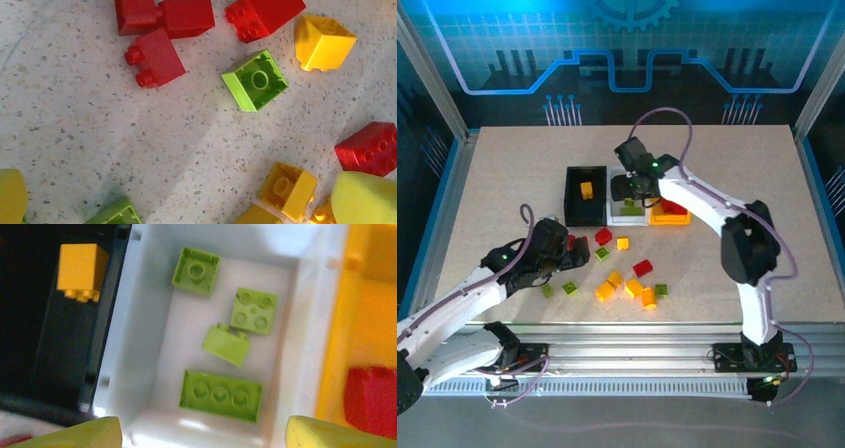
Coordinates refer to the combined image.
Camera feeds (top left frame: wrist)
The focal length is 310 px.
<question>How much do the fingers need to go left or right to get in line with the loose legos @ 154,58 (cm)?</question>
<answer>left 1.4</answer>
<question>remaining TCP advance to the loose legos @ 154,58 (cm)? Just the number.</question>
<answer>9.9</answer>
